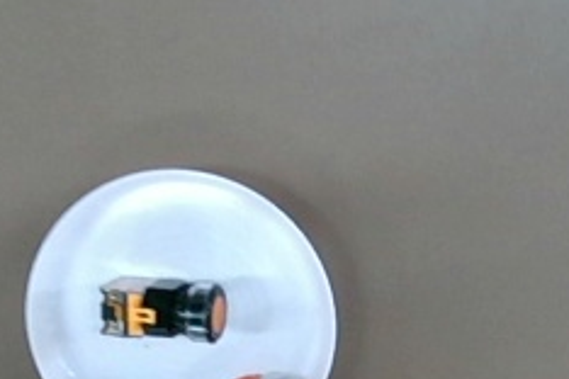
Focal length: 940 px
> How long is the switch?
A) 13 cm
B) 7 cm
B) 7 cm
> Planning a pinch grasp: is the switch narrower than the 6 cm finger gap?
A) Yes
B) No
A) Yes
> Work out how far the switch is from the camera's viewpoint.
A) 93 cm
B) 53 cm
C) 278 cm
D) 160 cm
B) 53 cm
